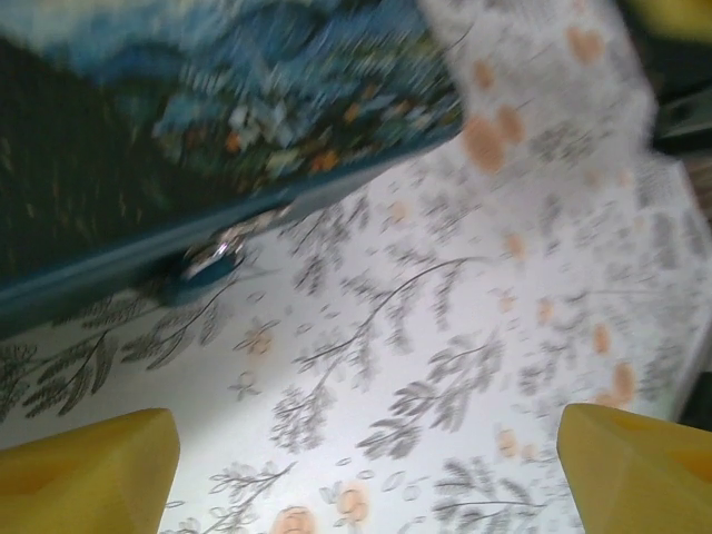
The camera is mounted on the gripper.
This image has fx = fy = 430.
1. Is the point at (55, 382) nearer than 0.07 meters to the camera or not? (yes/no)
No.
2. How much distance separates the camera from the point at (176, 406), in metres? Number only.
0.142
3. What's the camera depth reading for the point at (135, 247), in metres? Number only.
0.076
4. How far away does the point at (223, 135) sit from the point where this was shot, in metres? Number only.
0.090
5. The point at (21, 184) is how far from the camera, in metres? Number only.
0.068
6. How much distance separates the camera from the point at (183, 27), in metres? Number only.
0.090
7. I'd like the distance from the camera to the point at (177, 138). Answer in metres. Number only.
0.084
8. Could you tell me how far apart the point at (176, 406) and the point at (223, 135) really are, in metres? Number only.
0.095
